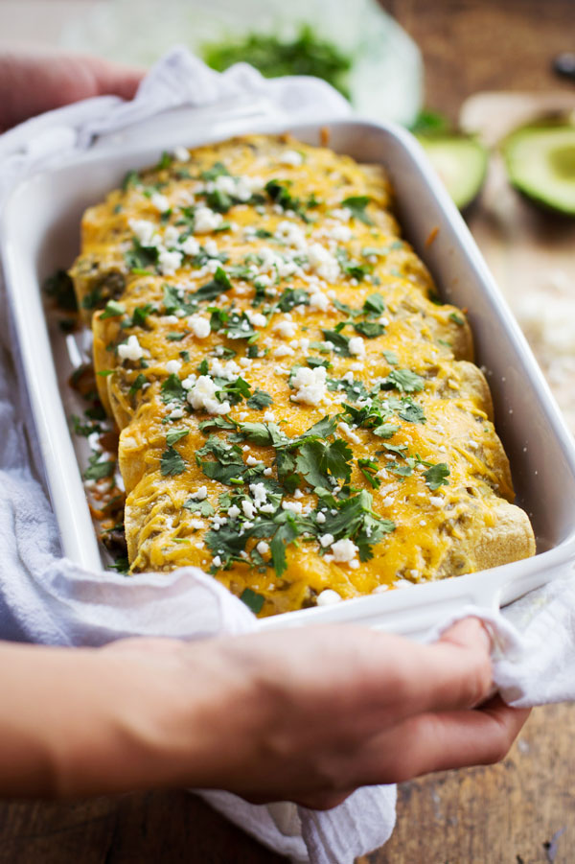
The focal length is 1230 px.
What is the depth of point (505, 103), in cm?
111.0
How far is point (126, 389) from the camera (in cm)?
73.0
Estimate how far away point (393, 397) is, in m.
0.705
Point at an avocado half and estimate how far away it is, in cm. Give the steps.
Location: (457, 164)
Edge pixels: (438, 134), (476, 196)
Size in the image = √((476 - 438)² + (196 - 134)²) = 73 px
Real size ≈ 6.0 cm
Distance = focal length × real size / size in the image = 1230 × 6.0 / 73 = 101.1 cm
